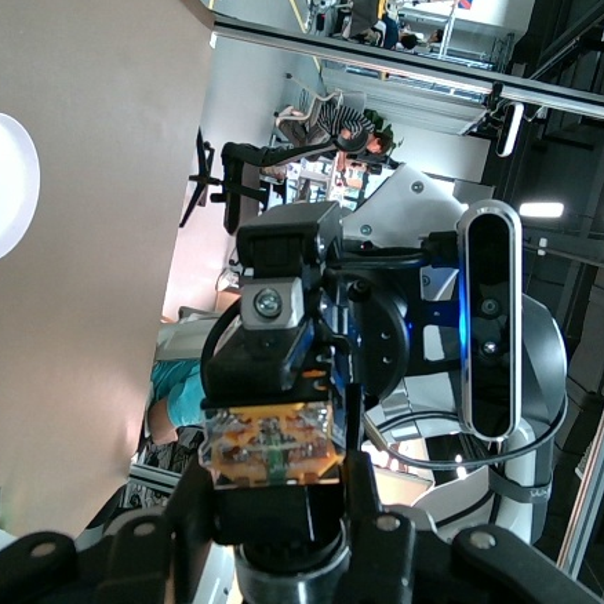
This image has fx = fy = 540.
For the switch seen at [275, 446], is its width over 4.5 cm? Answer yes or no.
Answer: no
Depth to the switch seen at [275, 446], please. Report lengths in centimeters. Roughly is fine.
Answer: 14 cm
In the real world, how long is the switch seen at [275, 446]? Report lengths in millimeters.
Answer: 35 mm
